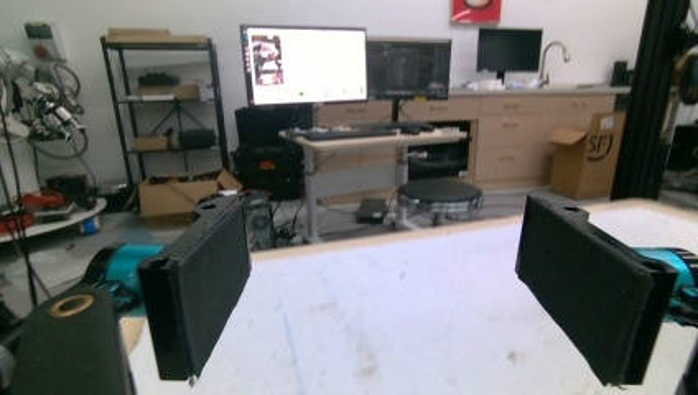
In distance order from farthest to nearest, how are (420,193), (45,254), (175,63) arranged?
(175,63)
(45,254)
(420,193)

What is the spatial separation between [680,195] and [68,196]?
4.60 meters

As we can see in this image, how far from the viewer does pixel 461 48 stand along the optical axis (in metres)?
3.23

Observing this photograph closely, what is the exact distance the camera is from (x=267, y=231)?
5.617 ft

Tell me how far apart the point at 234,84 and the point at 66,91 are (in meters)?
1.16

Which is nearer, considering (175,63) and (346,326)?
(346,326)

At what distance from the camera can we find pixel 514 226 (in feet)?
1.85

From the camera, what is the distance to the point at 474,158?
294.0 centimetres

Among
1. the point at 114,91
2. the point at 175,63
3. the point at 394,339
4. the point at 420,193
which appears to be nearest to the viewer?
the point at 394,339

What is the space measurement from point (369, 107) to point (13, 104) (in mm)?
2334

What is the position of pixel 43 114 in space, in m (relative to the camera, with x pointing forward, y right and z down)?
(2.205, -1.902, -0.517)

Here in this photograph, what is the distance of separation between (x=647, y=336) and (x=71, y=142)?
3451 millimetres

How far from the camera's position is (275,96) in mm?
1710

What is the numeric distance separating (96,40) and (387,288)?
3.26 meters

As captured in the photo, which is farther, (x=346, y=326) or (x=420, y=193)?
(x=420, y=193)

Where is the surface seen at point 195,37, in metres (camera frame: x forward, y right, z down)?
(2.550, -1.108, -1.152)

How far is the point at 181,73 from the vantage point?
2873 millimetres

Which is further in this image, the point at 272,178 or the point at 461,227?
the point at 272,178

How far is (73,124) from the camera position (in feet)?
7.66

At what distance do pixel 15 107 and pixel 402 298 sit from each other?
2.98 metres

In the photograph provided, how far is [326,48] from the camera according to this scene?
1736 mm

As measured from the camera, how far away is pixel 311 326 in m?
0.34

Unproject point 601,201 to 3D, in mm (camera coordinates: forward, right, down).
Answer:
(2754, 1959, 33)
